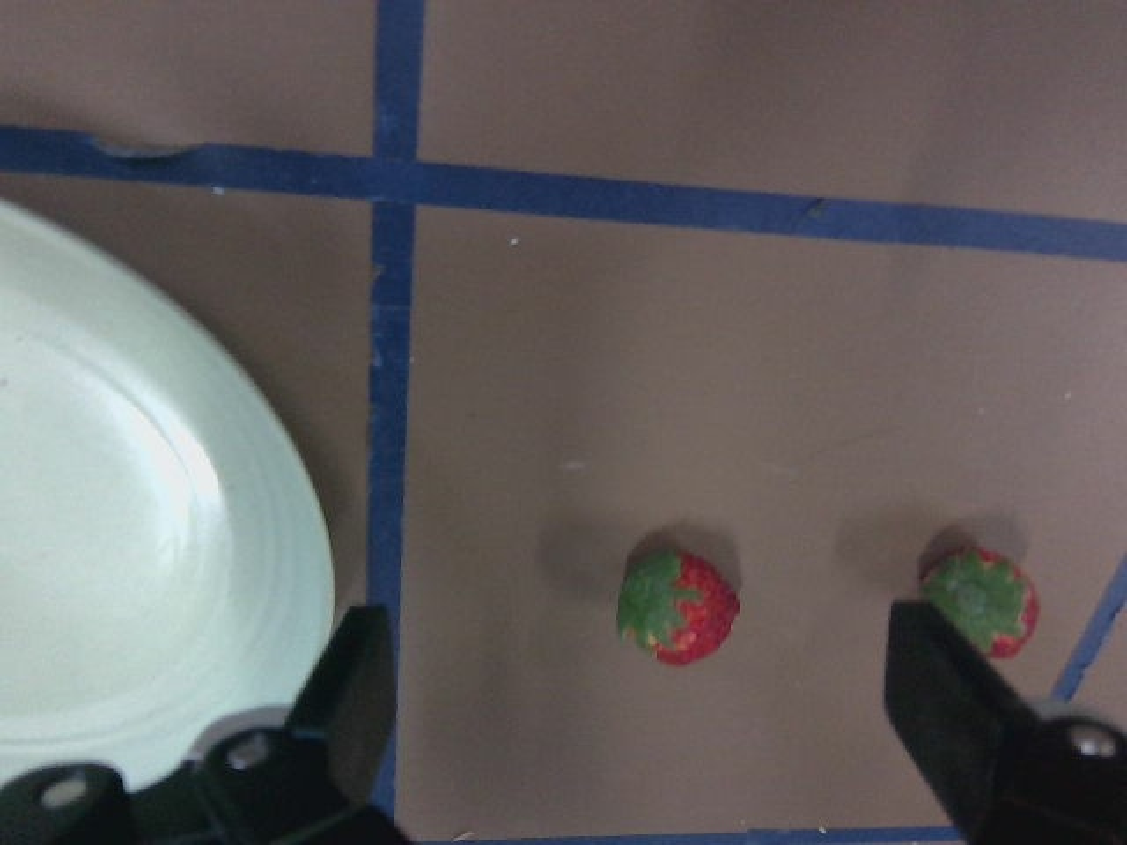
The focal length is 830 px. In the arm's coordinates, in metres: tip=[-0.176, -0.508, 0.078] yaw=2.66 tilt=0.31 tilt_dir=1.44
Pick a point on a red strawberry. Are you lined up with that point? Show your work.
Red strawberry: at (678, 608)
Where the gripper would land: (596, 441)
Offset right in the image ~ 0.020 m
Offset up in the image ~ -0.040 m
Image right, in the arm's axes = (cos(yaw), sin(yaw)) = (cos(2.66), sin(2.66)) = (-0.886, 0.463)
Image up, in the arm's axes = (-sin(yaw), cos(yaw)) = (-0.463, -0.886)
Move = offset right * image right + offset up * image up = 0.020 * (-0.886, 0.463) + (-0.040) * (-0.463, -0.886) = (0.001, 0.045) m
Target = tip + move = (-0.176, -0.508) + (0.001, 0.045) = (-0.175, -0.463) m
Distance to move = sqrt(0.001**2 + 0.045**2) = 0.045 m
Lined up (within 0.02 m)? 0.045 >= 0.02, so no
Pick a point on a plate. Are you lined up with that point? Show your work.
Plate: at (166, 567)
Where the gripper would land: (596, 441)
Offset right in the image ~ -0.116 m
Offset up in the image ~ -0.027 m
Image right, in the arm's axes = (cos(yaw), sin(yaw)) = (cos(2.66), sin(2.66)) = (-0.886, 0.463)
Image up, in the arm's axes = (-sin(yaw), cos(yaw)) = (-0.463, -0.886)
Move = offset right * image right + offset up * image up = -0.116 * (-0.886, 0.463) + (-0.027) * (-0.463, -0.886) = (0.115, -0.030) m
Target = tip + move = (-0.176, -0.508) + (0.115, -0.030) = (-0.061, -0.538) m
Distance to move = sqrt(0.115**2 + (-0.030)**2) = 0.119 m
Lined up (within 0.02 m)? 0.119 >= 0.02, so no
